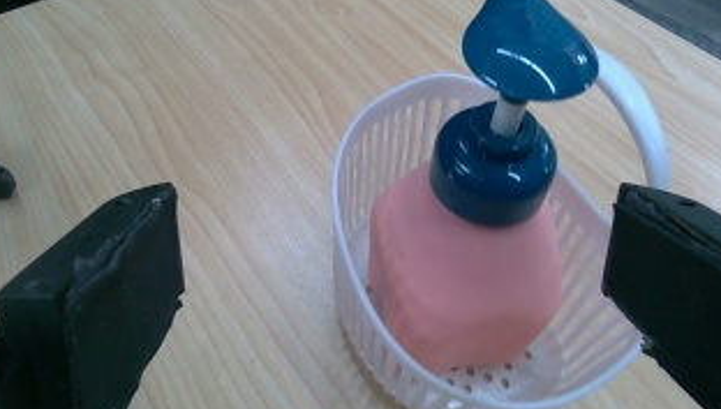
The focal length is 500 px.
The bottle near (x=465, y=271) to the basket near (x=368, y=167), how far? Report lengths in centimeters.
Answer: 8.3
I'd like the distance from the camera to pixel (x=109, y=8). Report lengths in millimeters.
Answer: 411
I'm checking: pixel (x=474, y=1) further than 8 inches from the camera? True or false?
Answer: True
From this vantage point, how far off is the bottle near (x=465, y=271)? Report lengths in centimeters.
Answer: 16.9
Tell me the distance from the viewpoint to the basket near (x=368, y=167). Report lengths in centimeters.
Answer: 23.5
